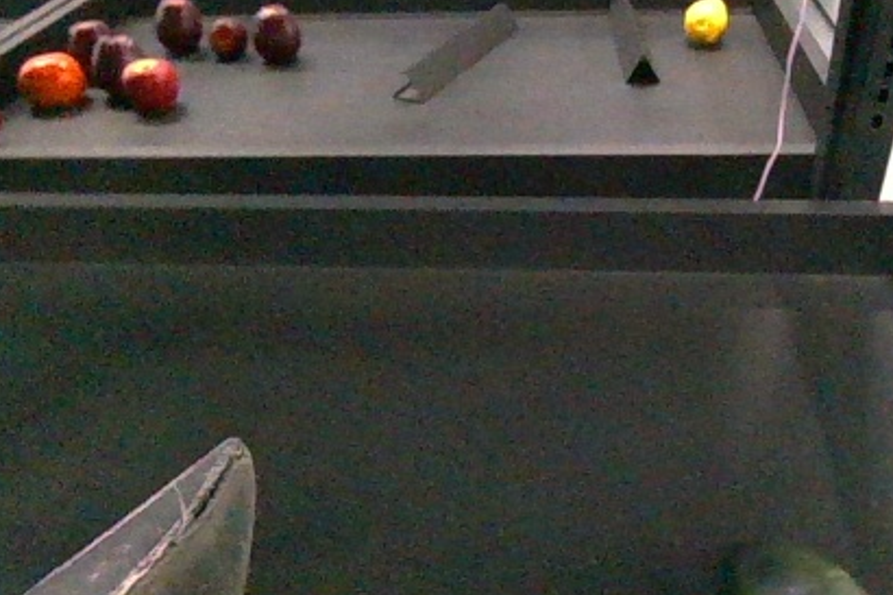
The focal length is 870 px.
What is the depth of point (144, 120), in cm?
118.8
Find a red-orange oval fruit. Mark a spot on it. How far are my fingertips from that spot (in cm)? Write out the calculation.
Where the fingertips would meet: at (605, 477), depth ~ 10.0 cm
Red-orange oval fruit: at (51, 81), depth ~ 122.2 cm
Forward = object depth - fingertip depth = 122.2 - 10.0 = 112.2 cm
Right of the fingertips ~ -69.9 cm
Down from the fingertips ~ -30.8 cm
Total distance = sqrt(forward**2 + right**2 + down**2) = sqrt(112.2**2 + (-69.9)**2 + (-30.8)**2) = 135.7 cm
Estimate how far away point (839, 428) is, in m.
0.67
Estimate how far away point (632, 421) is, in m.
0.68
